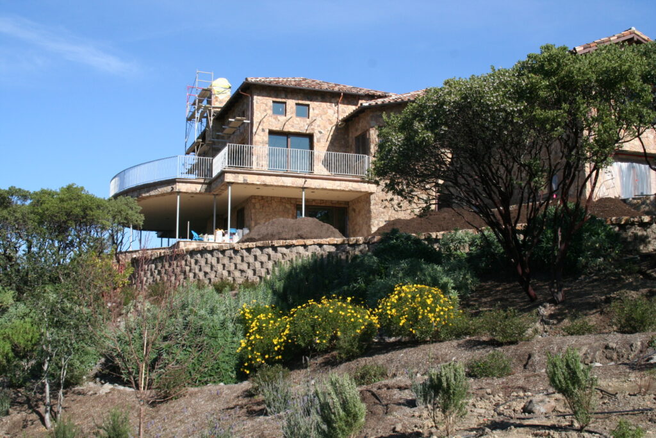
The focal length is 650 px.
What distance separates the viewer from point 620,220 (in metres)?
13.7

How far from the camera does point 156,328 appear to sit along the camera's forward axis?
9.03 metres

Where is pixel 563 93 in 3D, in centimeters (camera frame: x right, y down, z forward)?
(413, -220, 1145)

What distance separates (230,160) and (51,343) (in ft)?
41.6

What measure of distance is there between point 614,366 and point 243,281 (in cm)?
1135

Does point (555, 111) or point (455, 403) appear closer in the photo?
point (455, 403)

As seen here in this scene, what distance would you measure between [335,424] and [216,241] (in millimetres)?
15701

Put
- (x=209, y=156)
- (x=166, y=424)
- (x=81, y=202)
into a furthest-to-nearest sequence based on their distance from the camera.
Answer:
(x=209, y=156)
(x=81, y=202)
(x=166, y=424)

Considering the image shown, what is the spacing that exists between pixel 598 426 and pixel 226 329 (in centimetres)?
832

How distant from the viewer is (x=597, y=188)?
18.6m

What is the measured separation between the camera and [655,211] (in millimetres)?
16328

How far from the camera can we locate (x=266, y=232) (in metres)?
19.0

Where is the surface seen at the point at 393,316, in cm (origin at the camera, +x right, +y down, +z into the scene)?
(112, 166, 1112)

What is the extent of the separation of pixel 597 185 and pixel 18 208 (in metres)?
17.3

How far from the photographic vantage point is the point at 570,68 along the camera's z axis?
11102 mm

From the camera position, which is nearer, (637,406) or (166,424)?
(637,406)

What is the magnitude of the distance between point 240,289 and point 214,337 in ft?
8.29

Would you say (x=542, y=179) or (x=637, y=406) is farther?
(x=542, y=179)

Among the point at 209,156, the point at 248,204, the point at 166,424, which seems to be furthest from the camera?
the point at 209,156

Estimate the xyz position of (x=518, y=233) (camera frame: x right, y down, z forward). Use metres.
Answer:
(4.28, 0.32, 14.68)

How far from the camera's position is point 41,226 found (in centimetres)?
2030

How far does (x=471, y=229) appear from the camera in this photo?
54.5 ft

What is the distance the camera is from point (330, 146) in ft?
85.8
